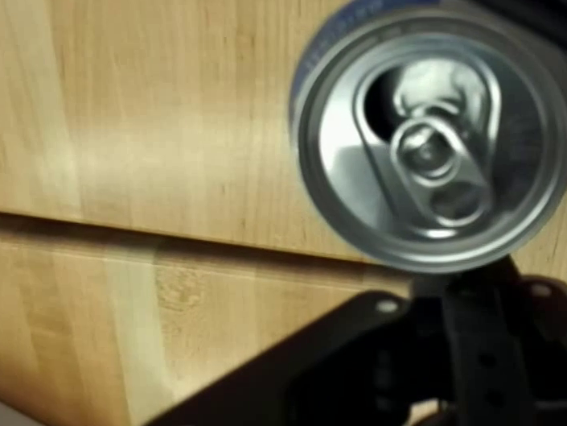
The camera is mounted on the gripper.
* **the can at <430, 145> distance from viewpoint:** 11 cm
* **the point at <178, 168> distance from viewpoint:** 28 cm
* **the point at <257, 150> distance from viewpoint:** 26 cm
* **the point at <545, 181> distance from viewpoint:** 11 cm
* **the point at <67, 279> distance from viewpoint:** 33 cm
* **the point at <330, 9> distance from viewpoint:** 22 cm
